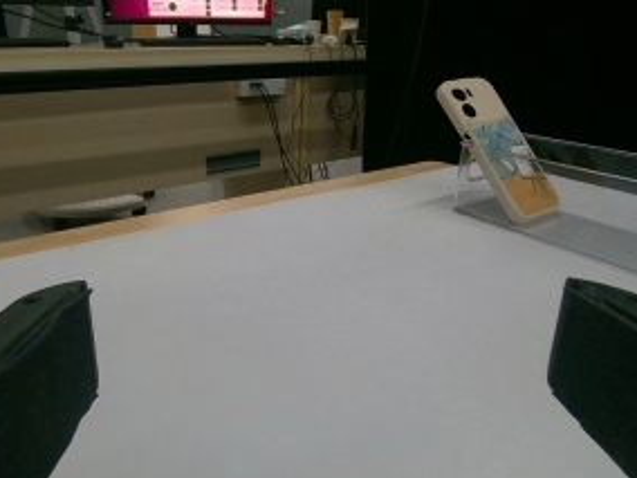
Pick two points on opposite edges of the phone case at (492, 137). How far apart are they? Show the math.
True size ≈ 16.7 cm
Opposite edges: (457, 79), (539, 216)
Apparent size = √((539 - 457)² + (216 - 79)²) = 160 px
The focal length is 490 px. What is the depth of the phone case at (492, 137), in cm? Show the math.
Distance = focal length · true size / apparent size = 490 · 16.7 / 160 = 51.1 cm
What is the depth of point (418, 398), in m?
0.256
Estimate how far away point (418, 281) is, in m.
0.375
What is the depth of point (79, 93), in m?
1.337
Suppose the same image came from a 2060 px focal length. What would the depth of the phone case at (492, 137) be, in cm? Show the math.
Distance = focal length · true size / apparent size = 2060 · 16.7 / 160 = 215.0 cm
